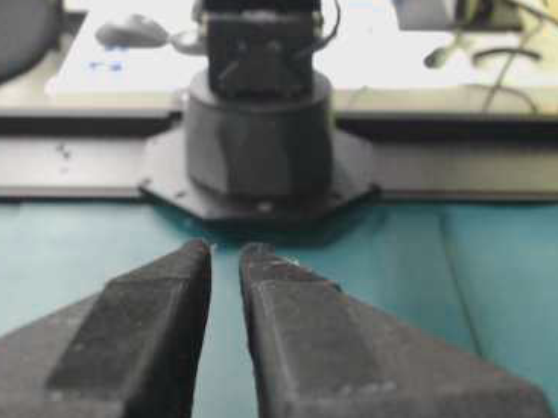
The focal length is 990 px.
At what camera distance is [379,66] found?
4.080 feet

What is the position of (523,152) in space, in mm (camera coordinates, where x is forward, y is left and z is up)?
(913, -225, 52)

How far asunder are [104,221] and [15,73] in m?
1.046

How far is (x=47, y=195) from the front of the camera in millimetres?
821

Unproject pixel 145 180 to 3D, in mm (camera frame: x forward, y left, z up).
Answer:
(826, 112, 24)

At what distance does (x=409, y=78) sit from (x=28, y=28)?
969 mm

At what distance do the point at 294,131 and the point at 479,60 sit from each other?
592 millimetres

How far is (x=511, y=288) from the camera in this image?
27.98 inches

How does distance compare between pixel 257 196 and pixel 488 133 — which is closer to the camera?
pixel 257 196

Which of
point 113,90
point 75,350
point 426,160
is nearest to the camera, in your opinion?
point 75,350

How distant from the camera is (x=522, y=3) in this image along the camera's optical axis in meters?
1.425

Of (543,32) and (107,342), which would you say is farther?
(543,32)

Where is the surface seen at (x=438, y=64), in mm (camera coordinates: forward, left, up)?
(1251, -200, 181)

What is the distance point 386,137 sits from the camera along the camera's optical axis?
3.083 ft

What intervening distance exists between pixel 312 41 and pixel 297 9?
1.00 inches

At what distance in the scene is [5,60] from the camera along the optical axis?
175.8 cm

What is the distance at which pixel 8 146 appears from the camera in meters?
0.914

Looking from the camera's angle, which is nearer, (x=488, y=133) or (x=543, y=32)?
(x=488, y=133)

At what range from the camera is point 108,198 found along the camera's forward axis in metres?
0.822

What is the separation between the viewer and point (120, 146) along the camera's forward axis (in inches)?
36.11

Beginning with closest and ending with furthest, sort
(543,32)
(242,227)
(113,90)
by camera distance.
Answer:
1. (242,227)
2. (113,90)
3. (543,32)

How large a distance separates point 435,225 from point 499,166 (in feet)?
0.432

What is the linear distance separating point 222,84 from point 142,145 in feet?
0.679
